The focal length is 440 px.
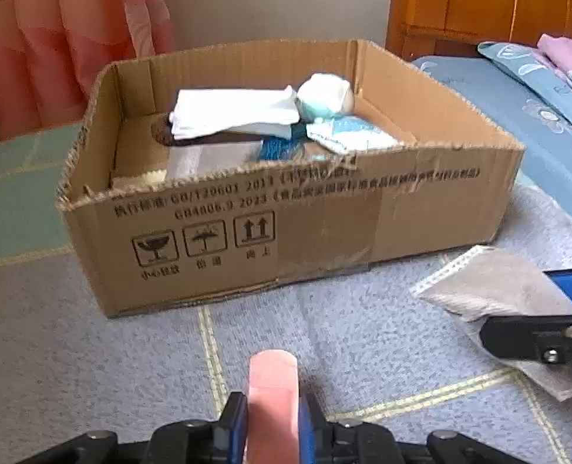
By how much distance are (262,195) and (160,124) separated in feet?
0.607

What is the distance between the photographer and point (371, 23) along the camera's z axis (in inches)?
44.77

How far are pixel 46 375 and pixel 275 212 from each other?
14.2 cm

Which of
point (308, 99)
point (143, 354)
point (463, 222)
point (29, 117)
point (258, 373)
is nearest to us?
point (258, 373)

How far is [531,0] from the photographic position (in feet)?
3.302

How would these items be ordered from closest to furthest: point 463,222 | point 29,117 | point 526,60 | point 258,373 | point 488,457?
1. point 488,457
2. point 258,373
3. point 463,222
4. point 29,117
5. point 526,60

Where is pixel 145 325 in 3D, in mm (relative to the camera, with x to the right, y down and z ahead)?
(-74, 48, 217)

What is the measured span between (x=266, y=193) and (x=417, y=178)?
7.9 cm

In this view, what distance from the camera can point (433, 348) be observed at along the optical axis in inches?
8.38

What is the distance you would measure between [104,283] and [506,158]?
8.92 inches

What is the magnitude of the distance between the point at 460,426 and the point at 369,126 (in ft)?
0.694

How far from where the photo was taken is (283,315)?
0.227 metres

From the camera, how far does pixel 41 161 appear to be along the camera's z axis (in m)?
0.354

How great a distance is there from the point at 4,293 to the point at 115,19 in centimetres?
53.2

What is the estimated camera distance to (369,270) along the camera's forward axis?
25.6 cm

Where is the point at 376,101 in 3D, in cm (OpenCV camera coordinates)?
(8.7, -12.9, 40.9)

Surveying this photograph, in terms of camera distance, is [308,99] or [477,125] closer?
[477,125]

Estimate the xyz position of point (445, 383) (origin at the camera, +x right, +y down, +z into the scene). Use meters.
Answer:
(0.079, 0.073, 0.196)

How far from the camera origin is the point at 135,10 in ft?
2.015

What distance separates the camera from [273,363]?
0.167 metres

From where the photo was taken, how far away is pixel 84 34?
57.1 cm

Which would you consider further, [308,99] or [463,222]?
[308,99]

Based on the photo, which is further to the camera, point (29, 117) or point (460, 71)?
point (460, 71)
